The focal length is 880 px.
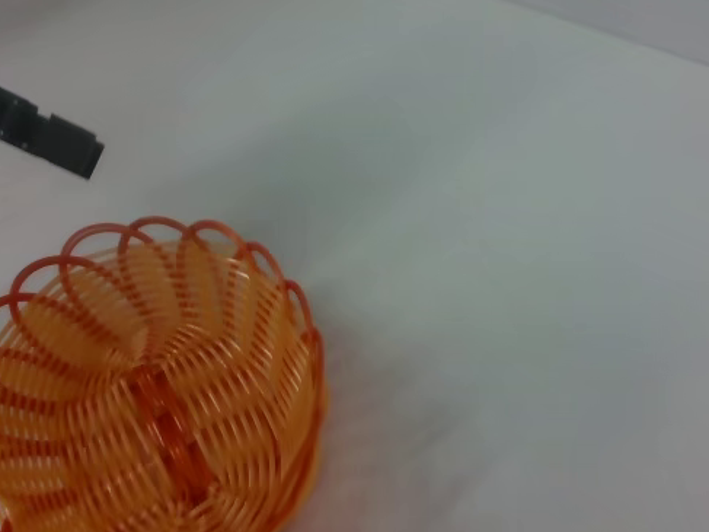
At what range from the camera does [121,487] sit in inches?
12.34

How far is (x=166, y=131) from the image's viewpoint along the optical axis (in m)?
0.524

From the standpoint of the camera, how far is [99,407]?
34.3 centimetres

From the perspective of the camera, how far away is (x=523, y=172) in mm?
409

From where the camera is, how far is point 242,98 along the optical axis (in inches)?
20.84

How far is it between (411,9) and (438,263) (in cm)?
23.3

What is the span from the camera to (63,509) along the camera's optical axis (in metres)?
0.306

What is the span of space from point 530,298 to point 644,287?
43mm

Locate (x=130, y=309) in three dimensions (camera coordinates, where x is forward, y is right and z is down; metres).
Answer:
(0.369, -0.093, 0.018)

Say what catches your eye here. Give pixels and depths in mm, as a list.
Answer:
- basket (280, 319): 326 mm

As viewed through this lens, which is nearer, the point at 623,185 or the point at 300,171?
the point at 623,185

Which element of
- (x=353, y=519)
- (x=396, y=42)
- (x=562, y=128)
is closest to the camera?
(x=353, y=519)

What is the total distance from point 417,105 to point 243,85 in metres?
0.123

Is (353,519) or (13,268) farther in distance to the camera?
(13,268)

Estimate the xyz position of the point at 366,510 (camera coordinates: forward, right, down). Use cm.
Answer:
(30.2, 0.4, 8.4)

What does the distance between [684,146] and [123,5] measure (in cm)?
45.3

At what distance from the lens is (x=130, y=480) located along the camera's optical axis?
316 millimetres

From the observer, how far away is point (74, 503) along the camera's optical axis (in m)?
0.310
